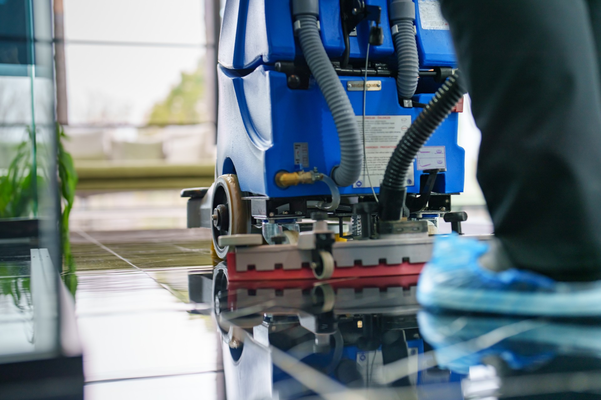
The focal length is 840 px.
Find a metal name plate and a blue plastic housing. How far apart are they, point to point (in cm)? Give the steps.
Metal name plate: pixel (360, 86), depth ≈ 168.9 cm
Blue plastic housing: pixel (310, 123), depth ≈ 166.8 cm
Difference in the image plane ≈ 12.6 cm
Depth difference = 168.9 - 166.8 = 2.1 cm
Straight-line distance = √(difference in the image plane² + depth difference²) = √(12.6² + 2.1²) = 12.8 cm
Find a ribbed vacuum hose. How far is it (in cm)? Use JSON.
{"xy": [333, 101], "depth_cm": 158.9}
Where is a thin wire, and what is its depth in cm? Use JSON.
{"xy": [363, 127], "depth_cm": 166.7}
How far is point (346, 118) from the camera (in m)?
1.582
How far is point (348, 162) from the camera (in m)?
1.597
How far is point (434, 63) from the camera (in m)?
1.748
